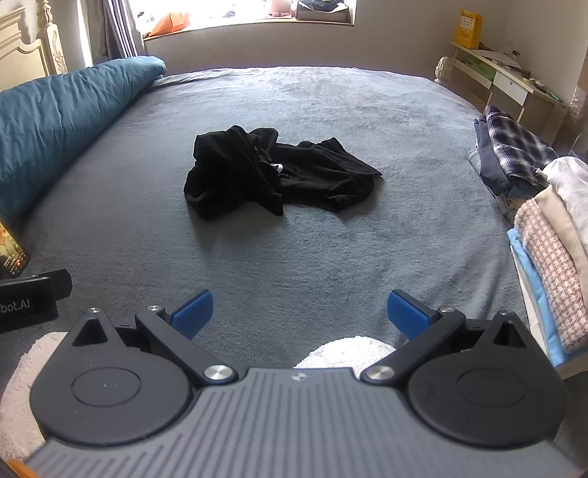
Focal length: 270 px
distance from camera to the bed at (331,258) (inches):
17.0
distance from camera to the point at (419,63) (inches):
56.5
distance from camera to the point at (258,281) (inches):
15.8
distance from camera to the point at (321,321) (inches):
14.2
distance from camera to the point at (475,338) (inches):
3.1
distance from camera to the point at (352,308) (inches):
14.8
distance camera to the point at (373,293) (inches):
15.4
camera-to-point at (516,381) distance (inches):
1.8
